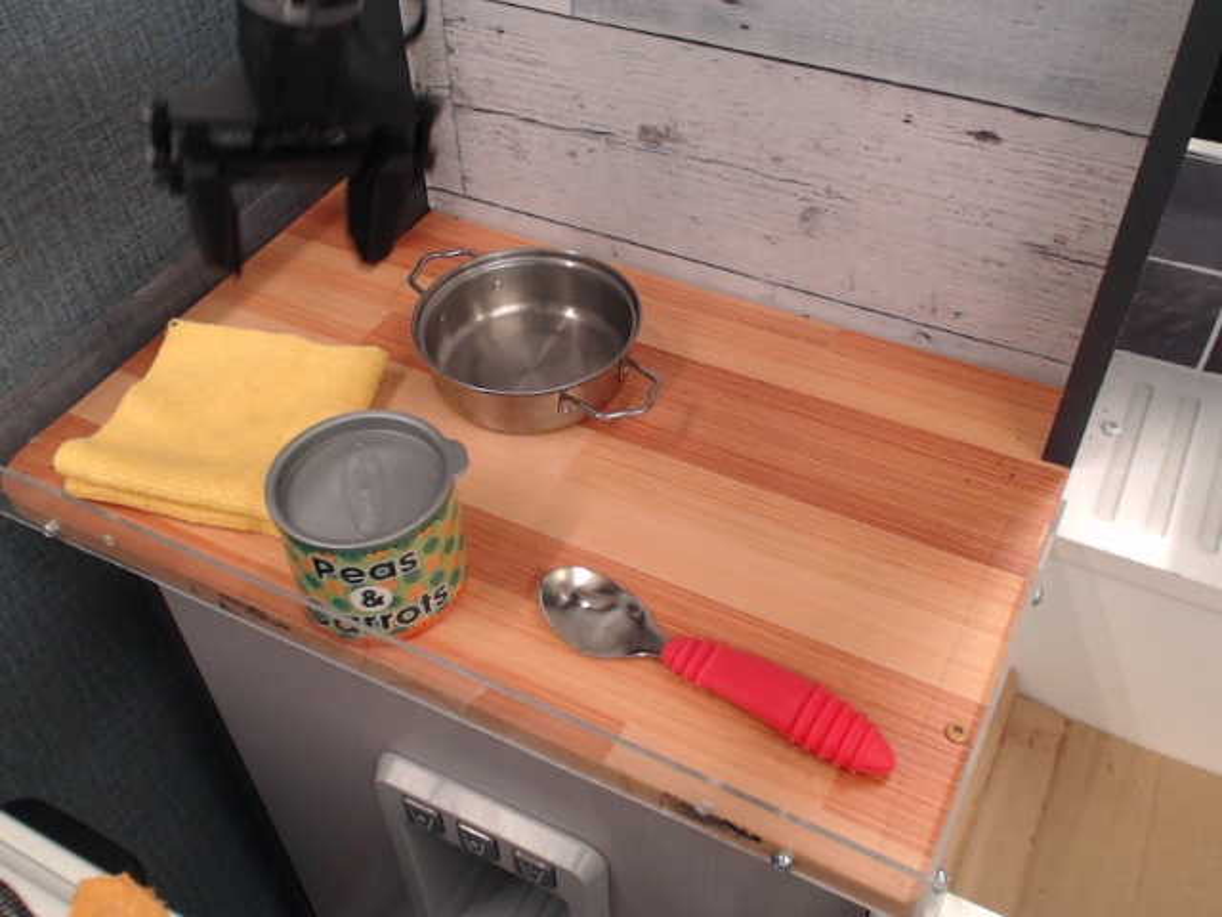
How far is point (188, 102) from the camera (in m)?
0.393
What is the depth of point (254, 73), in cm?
39.2
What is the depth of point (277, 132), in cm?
39.7
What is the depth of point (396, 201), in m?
0.434
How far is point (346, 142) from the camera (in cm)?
42.7
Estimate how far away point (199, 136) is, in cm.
40.0
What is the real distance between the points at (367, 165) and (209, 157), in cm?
5.7
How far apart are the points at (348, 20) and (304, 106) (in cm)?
3.7
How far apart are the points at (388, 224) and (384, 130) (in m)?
0.035
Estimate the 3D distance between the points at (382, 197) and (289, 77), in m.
0.060
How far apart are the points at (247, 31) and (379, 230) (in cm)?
8.3
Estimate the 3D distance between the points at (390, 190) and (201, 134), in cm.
6.8
